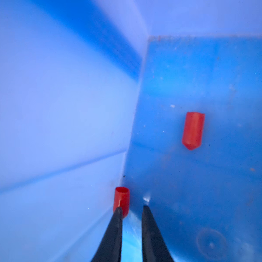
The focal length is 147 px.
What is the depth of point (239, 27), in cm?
7.7
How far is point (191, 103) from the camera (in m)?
0.092
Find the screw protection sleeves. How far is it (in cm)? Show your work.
Position in the image: (193, 130)
Opposite edges: (190, 150), (196, 112)
Span in the image = √((196 − 190)² + (150 − 112)²) = 38 px
Physical span ≈ 2.2 cm
Depth = focal length × physical span ÷ span in the image = 147 × 2.2 ÷ 38 = 8.5 cm
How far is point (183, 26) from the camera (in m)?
0.085
